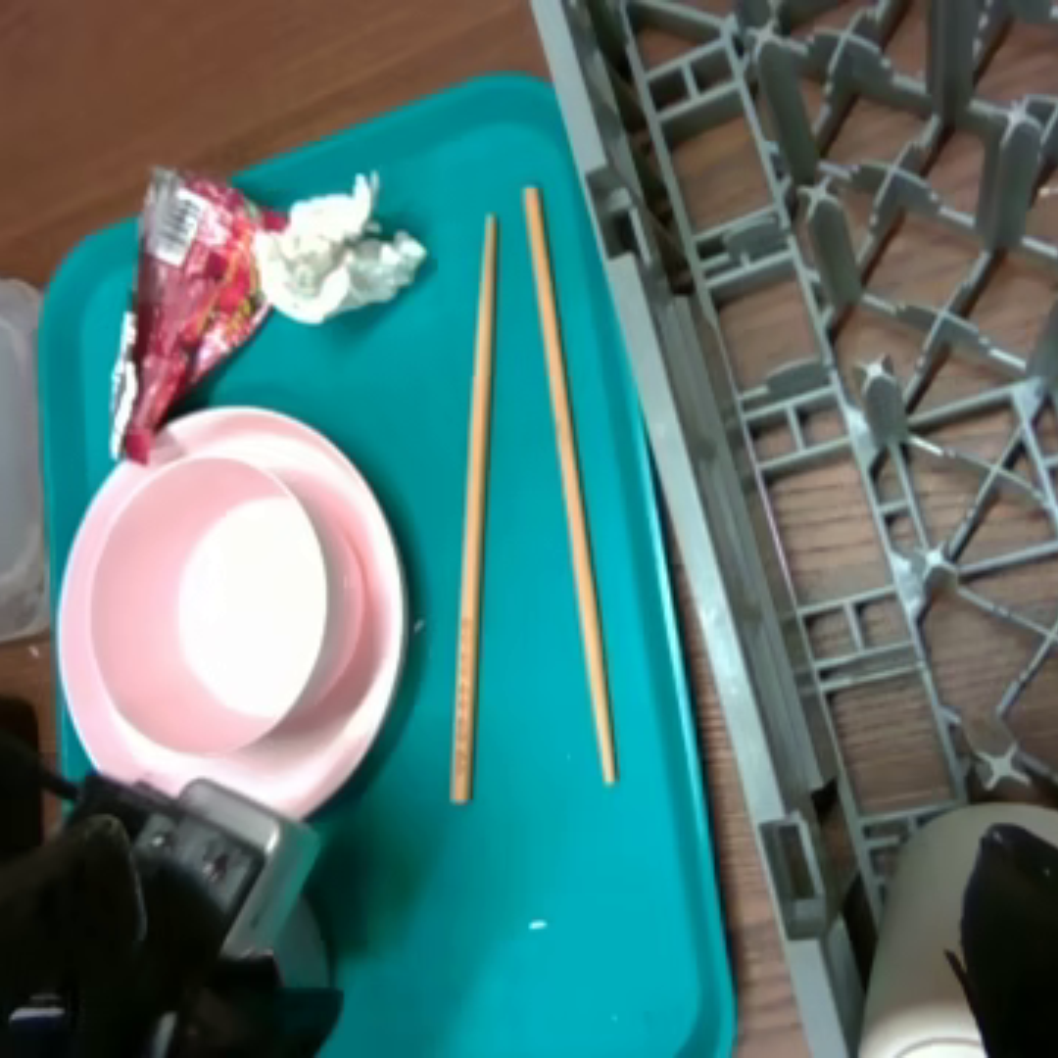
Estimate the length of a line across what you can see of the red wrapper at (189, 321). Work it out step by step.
Actual size ≈ 5.3 cm
Edges: (130, 311), (252, 332)
Size in the image = √((252 − 130)² + (332 − 311)²) = 124 px
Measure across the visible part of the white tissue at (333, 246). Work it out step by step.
Actual size ≈ 4.7 cm
Edges: (313, 197), (357, 303)
Size in the image = √((357 − 313)² + (303 − 197)²) = 115 px
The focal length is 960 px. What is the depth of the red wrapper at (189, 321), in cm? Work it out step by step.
Distance from the camera = focal length × actual size / size in the image = 960 × 5.3 / 124 = 41.0 cm
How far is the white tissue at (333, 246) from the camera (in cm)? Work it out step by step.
Distance from the camera = focal length × actual size / size in the image = 960 × 4.7 / 115 = 39.2 cm
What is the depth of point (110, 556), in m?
0.404
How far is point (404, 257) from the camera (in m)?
0.396
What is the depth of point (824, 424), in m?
0.337
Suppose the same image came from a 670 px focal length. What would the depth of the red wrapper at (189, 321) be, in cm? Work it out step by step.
Distance from the camera = focal length × actual size / size in the image = 670 × 5.3 / 124 = 28.6 cm
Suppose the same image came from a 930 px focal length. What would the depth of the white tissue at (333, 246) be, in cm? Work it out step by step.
Distance from the camera = focal length × actual size / size in the image = 930 × 4.7 / 115 = 38.0 cm
